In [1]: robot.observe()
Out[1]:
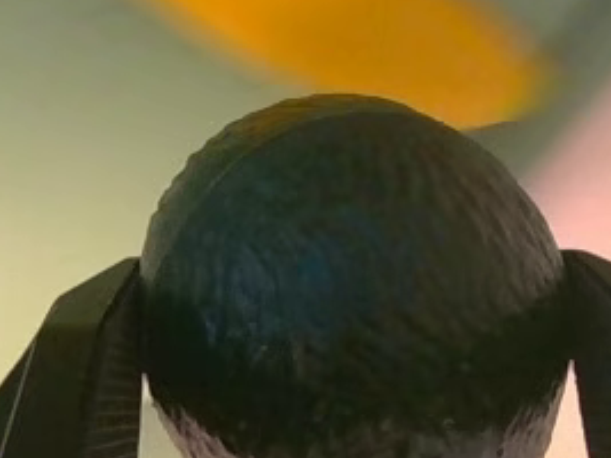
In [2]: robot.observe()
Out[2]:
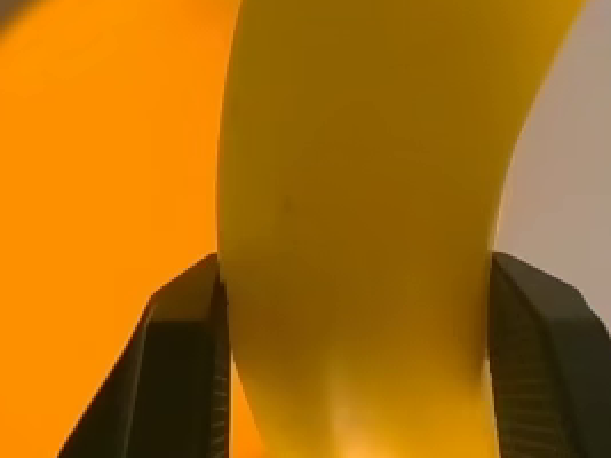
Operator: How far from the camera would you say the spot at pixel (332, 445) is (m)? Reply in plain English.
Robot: From the viewpoint of this photo, the spot at pixel (332, 445) is 0.116 m away.
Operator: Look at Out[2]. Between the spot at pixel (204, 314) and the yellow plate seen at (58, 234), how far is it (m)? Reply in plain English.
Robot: The estimated distance from the spot at pixel (204, 314) to the yellow plate seen at (58, 234) is 0.130 m.
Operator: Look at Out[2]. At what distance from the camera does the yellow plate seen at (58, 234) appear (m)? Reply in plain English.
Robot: Relative to the camera, the yellow plate seen at (58, 234) sits at a depth of 0.228 m.
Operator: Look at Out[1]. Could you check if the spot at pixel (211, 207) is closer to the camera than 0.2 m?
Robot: Yes
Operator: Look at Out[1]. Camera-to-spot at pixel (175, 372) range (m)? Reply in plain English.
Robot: Relative to the camera, the spot at pixel (175, 372) sits at a depth of 0.108 m.
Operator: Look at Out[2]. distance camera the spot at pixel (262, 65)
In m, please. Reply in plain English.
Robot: From the lens, the spot at pixel (262, 65) is about 0.108 m away.
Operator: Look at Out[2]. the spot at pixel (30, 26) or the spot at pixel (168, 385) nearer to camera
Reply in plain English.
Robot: Of the spot at pixel (168, 385) and the spot at pixel (30, 26), the one nearer the lens is the spot at pixel (168, 385).
